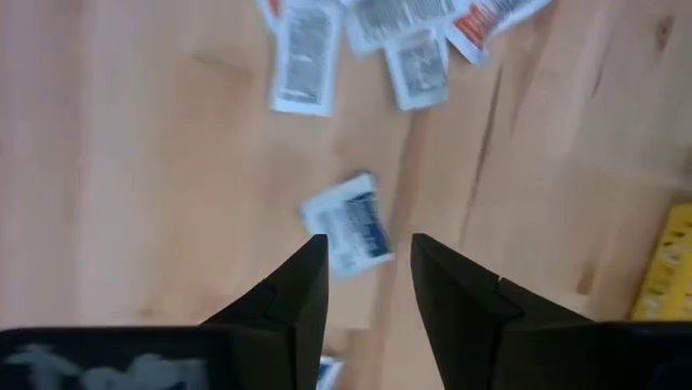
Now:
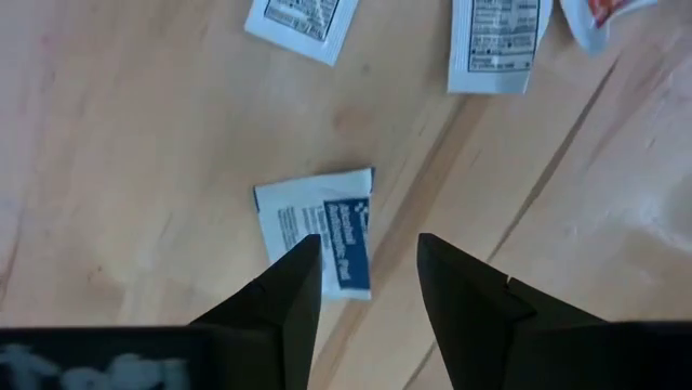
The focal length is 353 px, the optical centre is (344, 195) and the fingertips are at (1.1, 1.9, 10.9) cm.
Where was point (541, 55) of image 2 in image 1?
[451, 75]
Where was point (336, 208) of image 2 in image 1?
[355, 203]
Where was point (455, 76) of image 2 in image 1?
[403, 102]
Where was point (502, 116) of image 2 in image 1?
[440, 117]
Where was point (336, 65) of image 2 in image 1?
[331, 115]
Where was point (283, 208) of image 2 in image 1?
[320, 213]
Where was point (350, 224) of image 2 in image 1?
[366, 212]
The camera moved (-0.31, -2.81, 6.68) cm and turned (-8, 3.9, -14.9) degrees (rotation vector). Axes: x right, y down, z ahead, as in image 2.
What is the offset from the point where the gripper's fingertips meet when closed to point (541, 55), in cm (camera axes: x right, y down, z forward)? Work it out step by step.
In image 1: (451, 75)
Lens distortion: small
With the camera's turn undone = (451, 75) rotated by (8, -3.9, 14.9) degrees = (465, 51)
Disparity in x = 465 - 541 = -76 px
Pixels from centre = 465 - 344 = 121 px
Depth = (focal length * move right - pixels from centre * move ahead) / disparity = (353 * (-0.31) - 121 * 6.68) / (-76) = (-109.43 - 808.28) / (-76) = -917.71 / (-76) = 12.1 cm
Right of the camera = (x - centre x) * depth / focal length = (541 - 344) * 12.1 / 353 = 6.8 cm
Down from the camera = (y - centre y) * depth / focal length = (55 - 195) * 12.1 / 353 = -4.8 cm
From the fingertips = (right, down, depth) - fingertips = (6.8, -4.8, 12.1) - (1.1, 1.9, 10.9) = (5.7, -6.7, 1.2) cm
Between the fingers? no
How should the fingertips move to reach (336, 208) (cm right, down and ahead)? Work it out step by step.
In image 1: (355, 203)
Lens distortion: small
With the camera's turn undone = (355, 203) rotated by (8, -3.9, 14.9) degrees = (335, 154)
Disparity in y = 154 - 208 = -54 px
Pixels from centre = 154 - 195 = -41 px
Depth = (focal length * move down - pixels from centre * move ahead) / disparity = (353 * (-2.81) - (-41) * 6.68) / (-54) = (-991.93 - (-273.88)) / (-54) = -718.05 / (-54) = 13.3 cm
Right of the camera = (x - centre x) * depth / focal length = (336 - 344) * 13.3 / 353 = -0.3 cm
Down from the camera = (y - centre y) * depth / focal length = (208 - 195) * 13.3 / 353 = 0.5 cm
From the fingertips = (right, down, depth) - fingertips = (-0.3, 0.5, 13.3) - (1.1, 1.9, 10.9) = (-1.4, -1.4, 2.4) cm
Between the fingers? no
